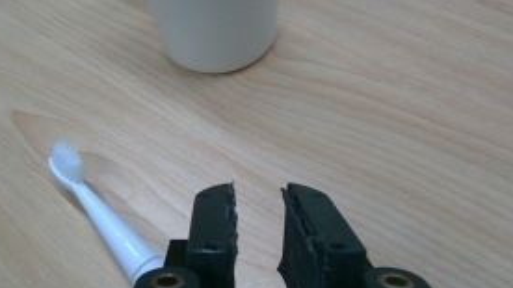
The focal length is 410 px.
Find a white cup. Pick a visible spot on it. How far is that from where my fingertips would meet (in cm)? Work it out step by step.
Where the fingertips would meet: pixel (256, 214), depth ~ 11.2 cm
White cup: pixel (212, 4), depth ~ 19.1 cm
Forward = object depth - fingertip depth = 19.1 - 11.2 = 7.9 cm
Right of the fingertips ~ -1.4 cm
Down from the fingertips ~ -9.5 cm
Distance = sqrt(forward**2 + right**2 + down**2) = sqrt(7.9**2 + (-1.4)**2 + (-9.5)**2) = 12.4 cm
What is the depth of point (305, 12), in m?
0.253
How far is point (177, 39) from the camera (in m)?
0.217
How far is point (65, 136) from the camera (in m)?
0.221
